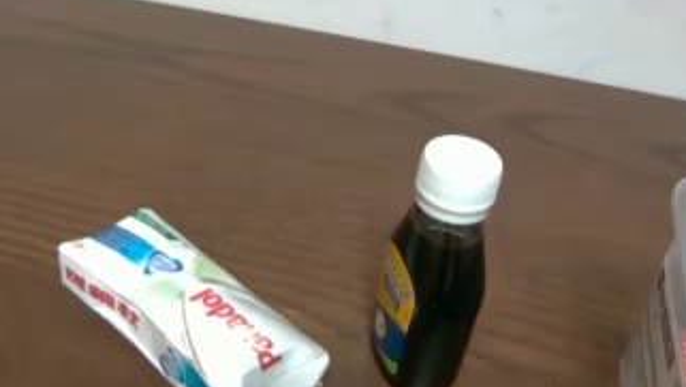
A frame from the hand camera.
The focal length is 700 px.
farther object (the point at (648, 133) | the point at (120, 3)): the point at (120, 3)
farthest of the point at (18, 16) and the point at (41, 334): the point at (18, 16)
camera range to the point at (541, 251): 0.393 m
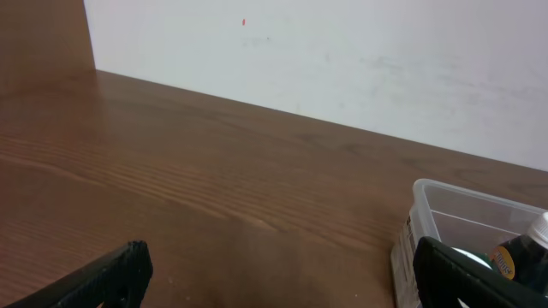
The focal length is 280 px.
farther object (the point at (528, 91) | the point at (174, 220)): the point at (528, 91)
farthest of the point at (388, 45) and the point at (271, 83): the point at (271, 83)
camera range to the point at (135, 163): 0.387 m
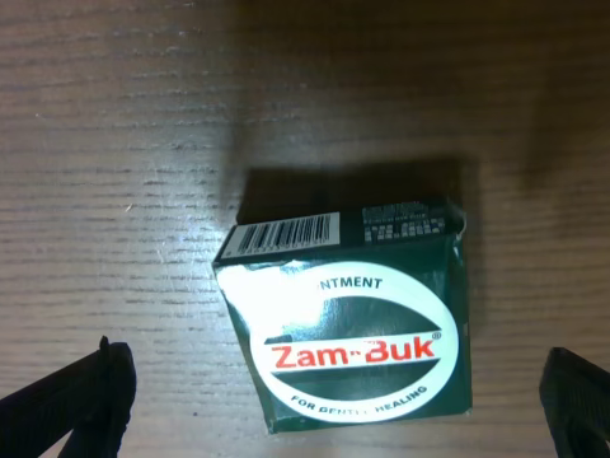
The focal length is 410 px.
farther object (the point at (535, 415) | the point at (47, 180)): the point at (535, 415)
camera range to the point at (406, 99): 0.105 m
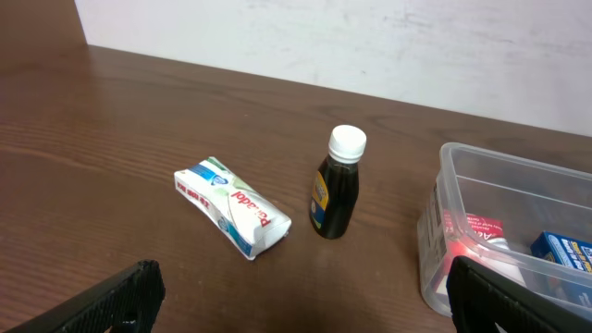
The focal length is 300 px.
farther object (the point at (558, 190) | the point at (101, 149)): the point at (101, 149)
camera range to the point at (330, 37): 0.541 m
